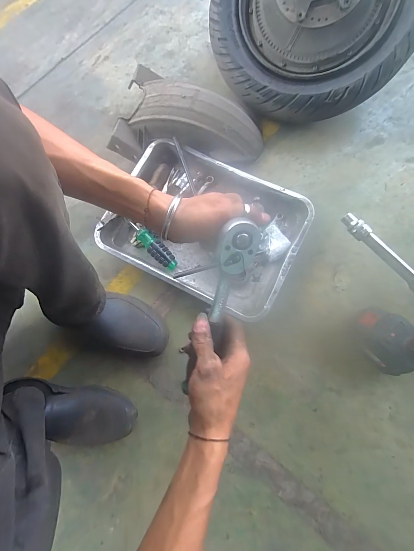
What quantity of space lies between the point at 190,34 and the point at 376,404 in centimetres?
101.5

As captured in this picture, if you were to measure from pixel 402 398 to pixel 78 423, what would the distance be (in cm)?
60.1

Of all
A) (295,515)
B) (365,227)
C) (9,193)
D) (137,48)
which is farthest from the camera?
(137,48)

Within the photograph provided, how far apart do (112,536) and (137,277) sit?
472 millimetres

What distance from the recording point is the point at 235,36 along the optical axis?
0.579 m

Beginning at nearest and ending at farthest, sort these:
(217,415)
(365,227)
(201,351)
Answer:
1. (217,415)
2. (201,351)
3. (365,227)

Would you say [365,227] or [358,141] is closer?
[365,227]

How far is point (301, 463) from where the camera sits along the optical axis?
48.9 cm

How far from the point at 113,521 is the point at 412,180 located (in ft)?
3.049

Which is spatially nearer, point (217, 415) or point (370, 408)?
point (217, 415)

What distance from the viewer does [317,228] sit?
0.583 metres

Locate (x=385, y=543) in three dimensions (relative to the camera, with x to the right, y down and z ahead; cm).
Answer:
(30.7, 46.2, 45.6)

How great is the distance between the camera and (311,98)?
570mm

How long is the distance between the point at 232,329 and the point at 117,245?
37.6cm

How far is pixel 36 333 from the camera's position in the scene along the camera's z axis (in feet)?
1.815

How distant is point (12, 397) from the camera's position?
1.347ft

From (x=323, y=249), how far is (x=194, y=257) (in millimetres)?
280

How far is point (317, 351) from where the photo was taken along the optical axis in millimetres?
524

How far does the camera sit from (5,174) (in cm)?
16.4

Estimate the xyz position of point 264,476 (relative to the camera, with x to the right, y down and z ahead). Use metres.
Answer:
(0.105, 0.366, 0.483)

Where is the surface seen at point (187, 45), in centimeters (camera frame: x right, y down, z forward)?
(-5.3, -63.0, 72.7)

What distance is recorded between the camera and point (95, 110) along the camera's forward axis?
685mm

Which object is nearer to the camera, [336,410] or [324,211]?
[336,410]
